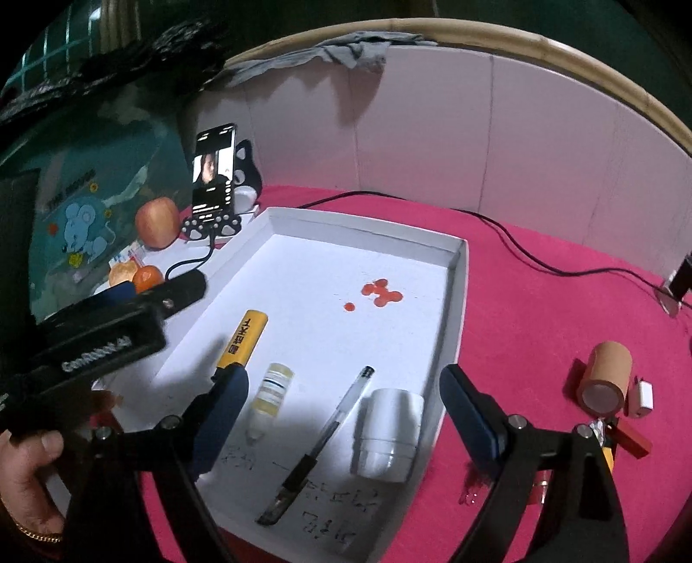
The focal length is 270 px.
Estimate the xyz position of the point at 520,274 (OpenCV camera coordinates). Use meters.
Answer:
(0.214, -0.022, 0.268)

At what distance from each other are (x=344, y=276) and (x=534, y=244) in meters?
0.279

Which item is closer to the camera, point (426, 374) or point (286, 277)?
point (426, 374)

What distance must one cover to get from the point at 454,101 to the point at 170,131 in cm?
51.6

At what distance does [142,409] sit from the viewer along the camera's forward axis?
184mm

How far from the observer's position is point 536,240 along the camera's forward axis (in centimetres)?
31.2

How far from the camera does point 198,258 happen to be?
34.0 cm

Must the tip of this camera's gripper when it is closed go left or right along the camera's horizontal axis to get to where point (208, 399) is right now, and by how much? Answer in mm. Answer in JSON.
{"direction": "left", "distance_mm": 49}

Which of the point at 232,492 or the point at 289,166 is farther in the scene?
the point at 289,166

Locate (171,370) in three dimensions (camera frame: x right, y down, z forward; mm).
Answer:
(-170, 77, 217)

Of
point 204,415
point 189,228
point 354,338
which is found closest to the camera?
point 204,415

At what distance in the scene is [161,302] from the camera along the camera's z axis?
0.357 ft

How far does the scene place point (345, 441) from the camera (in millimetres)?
170

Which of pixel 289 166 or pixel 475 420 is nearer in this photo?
pixel 475 420

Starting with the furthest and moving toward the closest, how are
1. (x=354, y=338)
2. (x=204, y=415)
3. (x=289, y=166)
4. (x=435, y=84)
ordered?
(x=289, y=166) > (x=435, y=84) > (x=354, y=338) > (x=204, y=415)

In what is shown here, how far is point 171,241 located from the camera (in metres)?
0.375

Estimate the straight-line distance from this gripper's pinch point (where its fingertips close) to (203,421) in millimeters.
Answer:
75

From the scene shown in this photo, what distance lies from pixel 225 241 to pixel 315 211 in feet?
0.474

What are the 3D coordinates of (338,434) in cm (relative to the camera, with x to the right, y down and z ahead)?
(-0.3, 10.2, 17.4)

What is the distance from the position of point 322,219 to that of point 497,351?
24.3 cm

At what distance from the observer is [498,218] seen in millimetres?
349

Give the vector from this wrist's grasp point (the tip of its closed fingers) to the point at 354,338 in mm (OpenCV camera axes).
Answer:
(9, 4, 102)

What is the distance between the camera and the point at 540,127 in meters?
0.227

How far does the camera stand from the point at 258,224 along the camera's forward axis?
324mm

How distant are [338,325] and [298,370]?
57 mm

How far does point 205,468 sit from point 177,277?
0.104m

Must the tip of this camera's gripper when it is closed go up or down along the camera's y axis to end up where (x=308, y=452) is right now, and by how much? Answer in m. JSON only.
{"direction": "down", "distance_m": 0.077}
